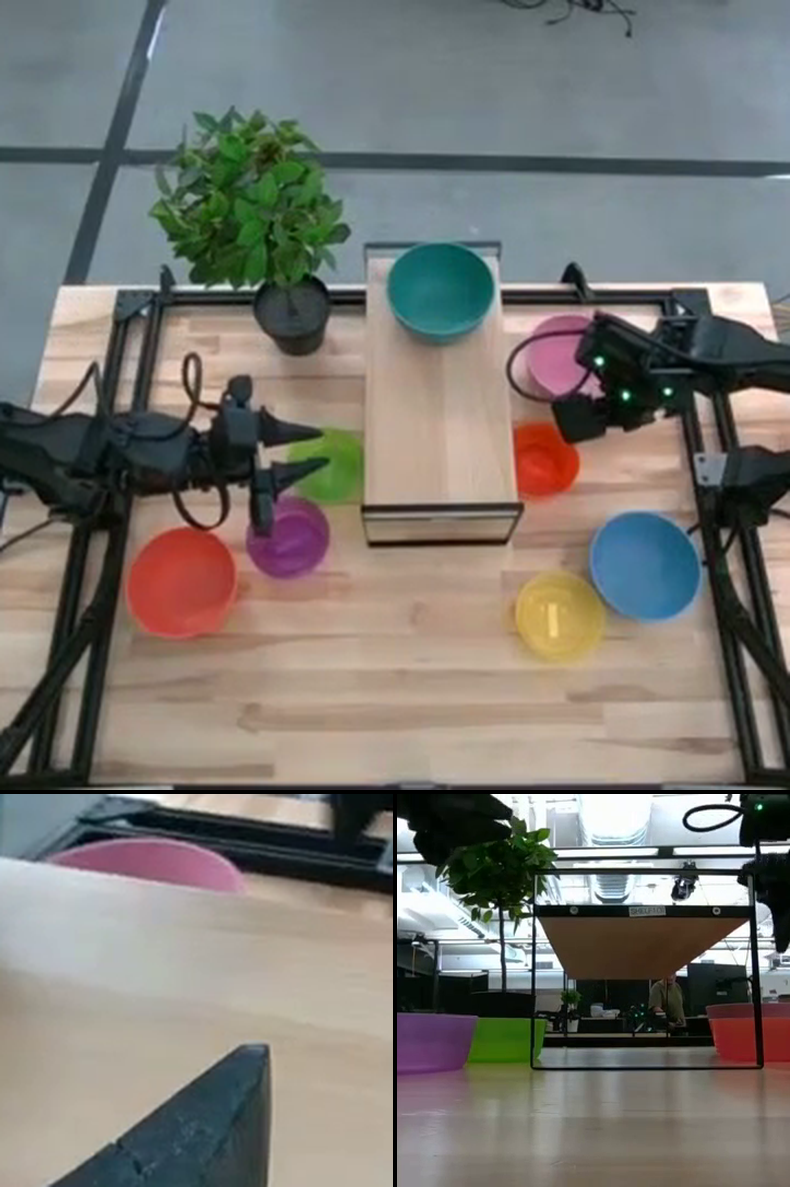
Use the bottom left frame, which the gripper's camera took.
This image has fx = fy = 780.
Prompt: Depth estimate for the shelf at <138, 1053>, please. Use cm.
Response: 28.1 cm

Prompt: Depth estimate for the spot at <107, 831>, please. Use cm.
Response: 74.9 cm

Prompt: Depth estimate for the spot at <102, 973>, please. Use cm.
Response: 32.3 cm

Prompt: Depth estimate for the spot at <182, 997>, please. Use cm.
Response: 30.8 cm

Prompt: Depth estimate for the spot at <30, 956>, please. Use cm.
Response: 33.5 cm

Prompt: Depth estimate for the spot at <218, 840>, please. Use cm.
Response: 73.1 cm

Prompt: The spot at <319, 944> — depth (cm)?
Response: 33.3 cm

